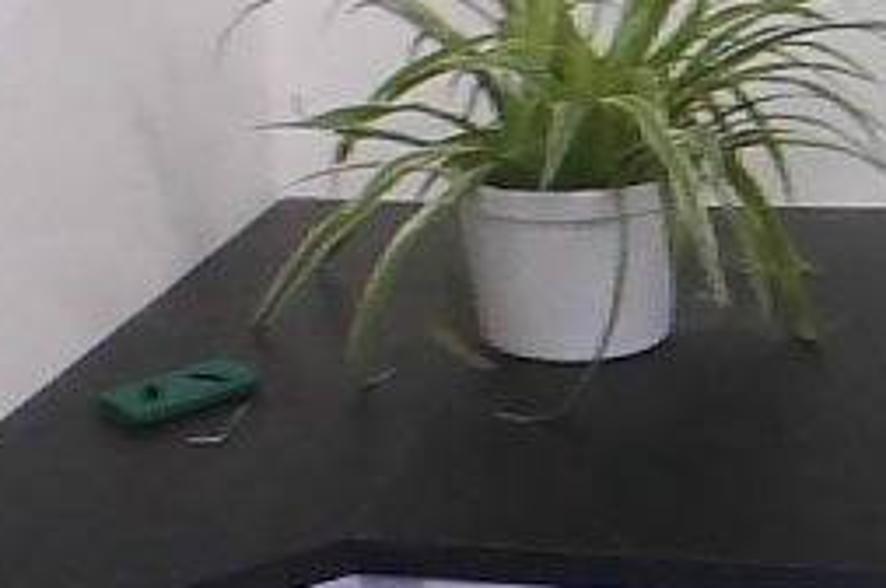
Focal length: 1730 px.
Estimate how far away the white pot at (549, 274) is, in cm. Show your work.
Real size: about 14.1 cm
Endpoints: (471, 274), (670, 274)
Size in pixels = 670 - 471 = 199 px
Distance from the camera = focal length * real size / size in pixels = 1730 * 14.1 / 199 = 122.6 cm
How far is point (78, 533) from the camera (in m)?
1.007
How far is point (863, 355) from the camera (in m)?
1.213
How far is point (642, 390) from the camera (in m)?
1.170
